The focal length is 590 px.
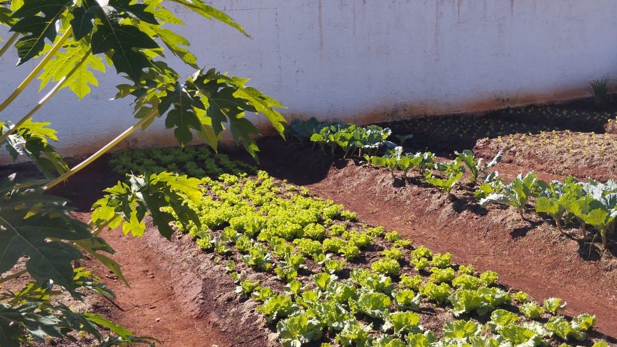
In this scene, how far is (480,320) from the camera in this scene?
4318 mm

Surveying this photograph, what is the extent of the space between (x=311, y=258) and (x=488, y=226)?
6.48ft

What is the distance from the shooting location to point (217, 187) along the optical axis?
296 inches

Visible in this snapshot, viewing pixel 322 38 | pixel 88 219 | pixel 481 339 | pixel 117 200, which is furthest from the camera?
pixel 322 38

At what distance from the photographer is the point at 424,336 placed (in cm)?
383

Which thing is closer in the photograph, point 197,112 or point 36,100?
point 197,112

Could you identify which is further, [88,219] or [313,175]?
[313,175]

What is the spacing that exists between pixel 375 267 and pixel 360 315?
0.66m

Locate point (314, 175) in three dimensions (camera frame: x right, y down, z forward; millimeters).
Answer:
(86, 35, 8500)

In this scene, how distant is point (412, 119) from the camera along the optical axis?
11071 millimetres

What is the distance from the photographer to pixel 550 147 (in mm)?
8629

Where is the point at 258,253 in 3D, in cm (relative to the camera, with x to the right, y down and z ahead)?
(-44, 71, 522)

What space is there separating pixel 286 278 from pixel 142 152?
475 cm

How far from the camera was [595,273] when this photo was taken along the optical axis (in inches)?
202

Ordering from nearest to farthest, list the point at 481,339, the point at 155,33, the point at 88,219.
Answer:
1. the point at 155,33
2. the point at 481,339
3. the point at 88,219

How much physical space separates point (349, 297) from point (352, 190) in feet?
11.0

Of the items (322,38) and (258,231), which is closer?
(258,231)

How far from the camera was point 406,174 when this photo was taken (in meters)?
7.70

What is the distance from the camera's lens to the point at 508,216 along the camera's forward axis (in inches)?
242

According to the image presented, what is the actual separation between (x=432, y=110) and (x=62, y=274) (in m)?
10.5

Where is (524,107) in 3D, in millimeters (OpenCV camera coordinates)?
(4278, -1311, 11714)

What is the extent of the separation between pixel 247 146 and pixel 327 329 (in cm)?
267

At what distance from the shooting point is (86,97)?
9.10m
